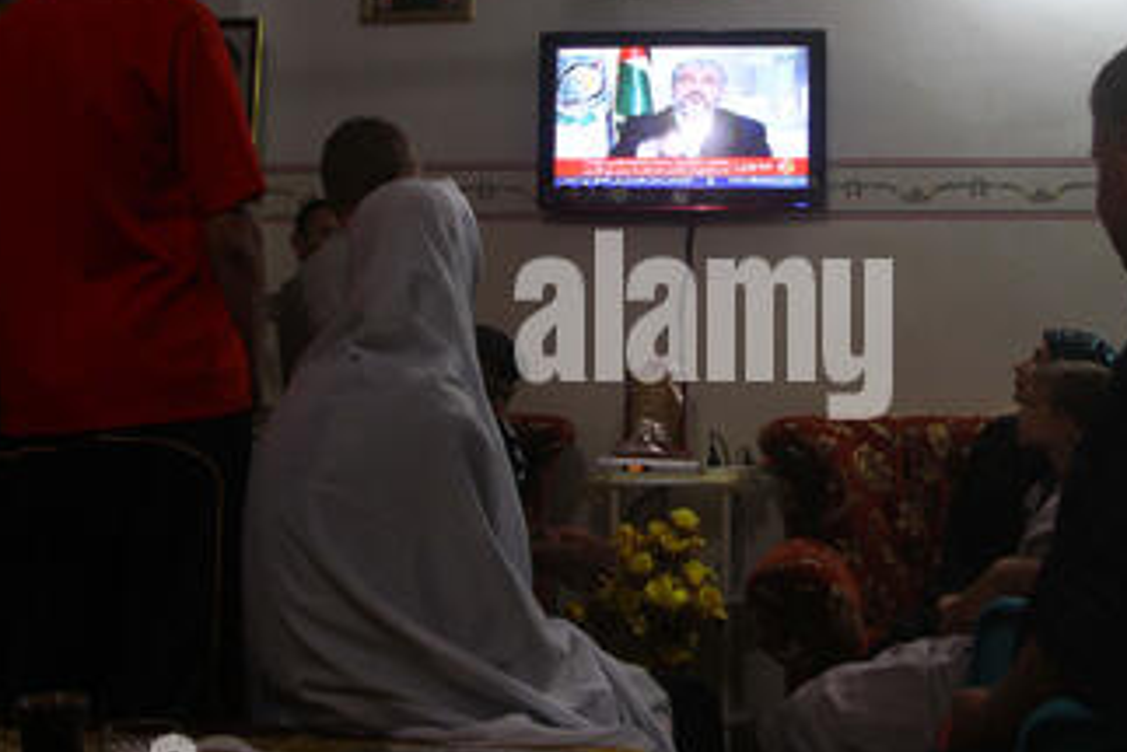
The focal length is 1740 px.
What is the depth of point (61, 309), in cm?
237.2
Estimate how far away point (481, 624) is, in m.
2.284
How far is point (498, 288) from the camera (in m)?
4.591
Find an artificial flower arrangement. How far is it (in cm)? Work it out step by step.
Location: (656, 596)
Opposite edges: (631, 659), (691, 512)
Size in the image = sqrt((691 - 631)^2 + (659 - 512)^2) = 159 px
Physical size: about 35.8 cm
Depth = focal length * physical size / size in the image = 1740 * 35.8 / 159 = 391.8 cm
